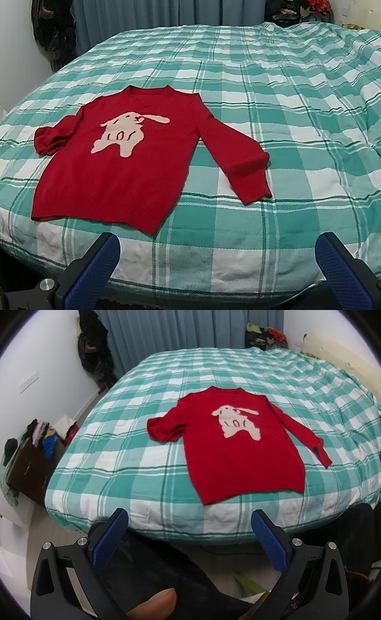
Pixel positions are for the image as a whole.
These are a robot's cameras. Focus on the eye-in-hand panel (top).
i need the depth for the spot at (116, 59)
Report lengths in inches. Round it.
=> Roughly 41 in from the viewpoint.
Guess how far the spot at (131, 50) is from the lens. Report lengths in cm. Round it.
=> The spot at (131, 50) sits about 114 cm away.
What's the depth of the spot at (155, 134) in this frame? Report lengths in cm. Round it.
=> About 53 cm.
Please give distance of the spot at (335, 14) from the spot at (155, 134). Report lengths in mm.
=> roughly 2371 mm
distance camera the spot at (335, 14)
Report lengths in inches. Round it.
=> Roughly 66 in.
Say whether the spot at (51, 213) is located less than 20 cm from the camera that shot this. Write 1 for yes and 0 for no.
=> 0
